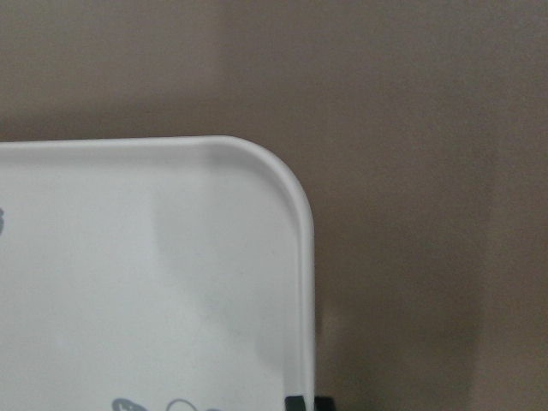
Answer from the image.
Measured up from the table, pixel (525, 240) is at 0.00m.
